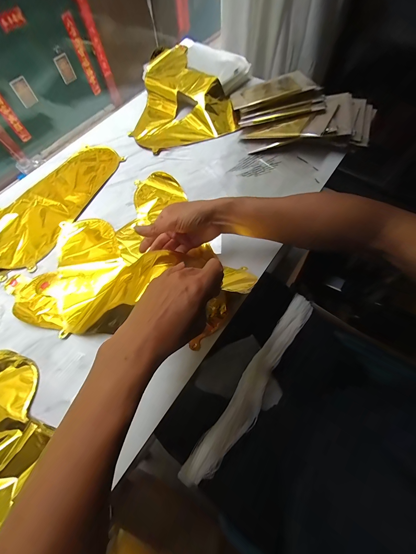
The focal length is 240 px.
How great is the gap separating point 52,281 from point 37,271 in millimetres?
45

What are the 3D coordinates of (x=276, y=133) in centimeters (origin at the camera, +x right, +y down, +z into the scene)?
(15.8, -33.1, 54.9)

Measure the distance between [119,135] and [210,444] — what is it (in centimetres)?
75.3

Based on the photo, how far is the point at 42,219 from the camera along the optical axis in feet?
1.633

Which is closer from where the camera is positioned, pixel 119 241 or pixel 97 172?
pixel 119 241

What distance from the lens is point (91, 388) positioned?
19.3 centimetres

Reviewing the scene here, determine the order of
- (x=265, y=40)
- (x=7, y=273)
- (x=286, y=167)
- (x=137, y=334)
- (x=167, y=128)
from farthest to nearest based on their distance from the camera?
1. (x=265, y=40)
2. (x=167, y=128)
3. (x=286, y=167)
4. (x=7, y=273)
5. (x=137, y=334)

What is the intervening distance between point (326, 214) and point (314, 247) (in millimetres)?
55

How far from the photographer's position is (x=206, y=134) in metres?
0.607

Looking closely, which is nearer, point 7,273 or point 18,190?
point 7,273

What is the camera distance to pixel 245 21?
0.772 meters

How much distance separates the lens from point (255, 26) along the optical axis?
2.500ft

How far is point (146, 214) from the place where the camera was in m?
0.502

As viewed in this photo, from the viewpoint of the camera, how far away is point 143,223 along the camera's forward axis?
1.620ft

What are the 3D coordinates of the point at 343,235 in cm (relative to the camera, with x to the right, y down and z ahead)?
(19.1, -5.9, 33.4)

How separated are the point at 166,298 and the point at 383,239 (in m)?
0.294

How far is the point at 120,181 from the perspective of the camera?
0.554 m

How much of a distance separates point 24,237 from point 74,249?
11.0 cm

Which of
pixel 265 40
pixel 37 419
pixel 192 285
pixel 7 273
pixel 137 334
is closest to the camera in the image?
pixel 137 334

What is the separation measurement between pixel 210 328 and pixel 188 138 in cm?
49.4

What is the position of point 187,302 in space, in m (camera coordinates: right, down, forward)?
(-0.021, 0.027, 0.252)

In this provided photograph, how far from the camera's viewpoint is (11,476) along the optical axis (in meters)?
0.310

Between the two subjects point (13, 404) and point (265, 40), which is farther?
point (265, 40)
